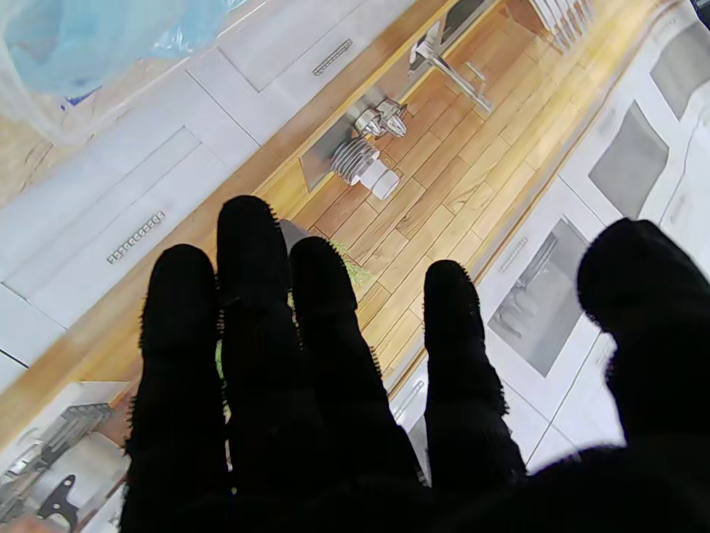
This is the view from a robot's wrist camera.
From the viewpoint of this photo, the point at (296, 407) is 8.0 cm away.
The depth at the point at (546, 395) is 57.9 cm.
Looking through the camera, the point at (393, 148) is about 57.5 cm away.
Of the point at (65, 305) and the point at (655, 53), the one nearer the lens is the point at (65, 305).
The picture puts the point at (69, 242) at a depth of 44.1 cm.
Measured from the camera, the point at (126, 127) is 46.1 cm away.
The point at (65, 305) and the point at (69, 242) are 6.8 cm apart.
